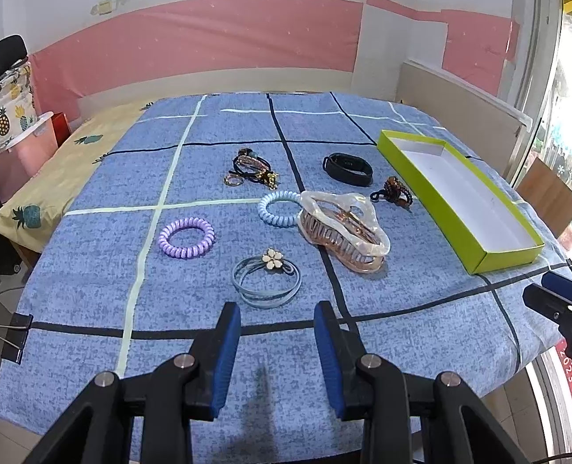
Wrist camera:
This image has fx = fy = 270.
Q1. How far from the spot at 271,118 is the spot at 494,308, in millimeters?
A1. My estimate is 466 mm.

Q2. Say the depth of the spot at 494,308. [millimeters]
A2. 192 mm or so.

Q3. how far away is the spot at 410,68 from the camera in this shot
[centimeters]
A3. Depth: 125.4 cm.

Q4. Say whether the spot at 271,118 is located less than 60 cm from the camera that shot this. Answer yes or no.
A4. Yes.

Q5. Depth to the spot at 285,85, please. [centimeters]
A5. 140.4 cm, roughly.

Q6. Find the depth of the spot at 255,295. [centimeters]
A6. Close to 19.7 cm.

